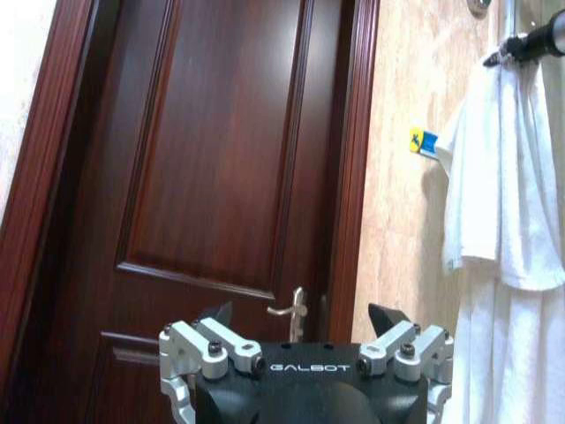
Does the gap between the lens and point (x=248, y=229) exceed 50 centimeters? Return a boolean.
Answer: true
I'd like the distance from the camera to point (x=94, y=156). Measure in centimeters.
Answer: around 76.4 centimeters
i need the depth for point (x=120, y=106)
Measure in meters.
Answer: around 0.796 meters
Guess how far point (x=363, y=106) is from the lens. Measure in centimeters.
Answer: around 86.6 centimeters
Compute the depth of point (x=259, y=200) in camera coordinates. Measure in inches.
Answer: around 34.4 inches
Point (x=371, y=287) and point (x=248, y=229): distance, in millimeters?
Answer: around 380 millimeters
